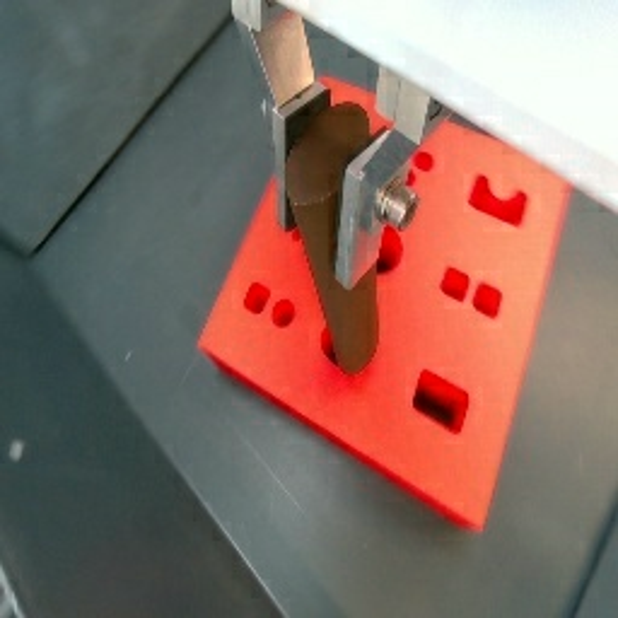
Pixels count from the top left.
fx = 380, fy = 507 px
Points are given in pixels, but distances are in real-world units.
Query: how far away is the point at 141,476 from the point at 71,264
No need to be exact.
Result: About 9 in
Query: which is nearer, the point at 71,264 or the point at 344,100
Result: The point at 344,100
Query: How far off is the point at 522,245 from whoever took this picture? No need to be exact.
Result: About 11 in
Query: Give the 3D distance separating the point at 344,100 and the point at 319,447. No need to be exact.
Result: About 9 in
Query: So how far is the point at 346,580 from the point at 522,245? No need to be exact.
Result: About 9 in
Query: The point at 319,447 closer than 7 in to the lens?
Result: No
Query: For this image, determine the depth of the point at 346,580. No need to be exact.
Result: About 11 in
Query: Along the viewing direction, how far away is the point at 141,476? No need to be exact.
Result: About 12 in
